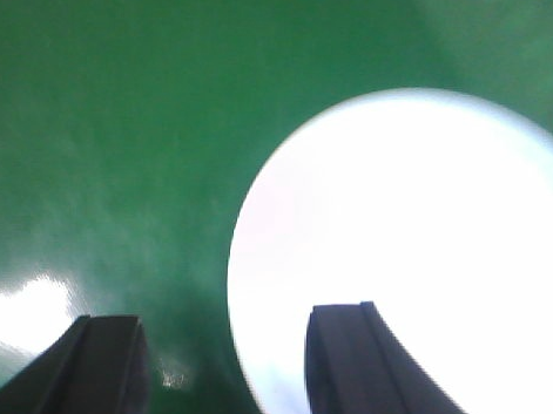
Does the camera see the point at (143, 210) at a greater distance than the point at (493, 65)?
nope

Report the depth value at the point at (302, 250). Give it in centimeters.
~26.2 cm

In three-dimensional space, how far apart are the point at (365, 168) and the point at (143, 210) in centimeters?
~10.6 cm

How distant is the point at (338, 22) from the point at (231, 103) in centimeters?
~7.7 cm

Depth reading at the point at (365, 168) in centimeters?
~27.7 cm

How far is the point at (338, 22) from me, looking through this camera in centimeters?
~31.3 cm

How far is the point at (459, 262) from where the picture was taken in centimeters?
~27.8 cm

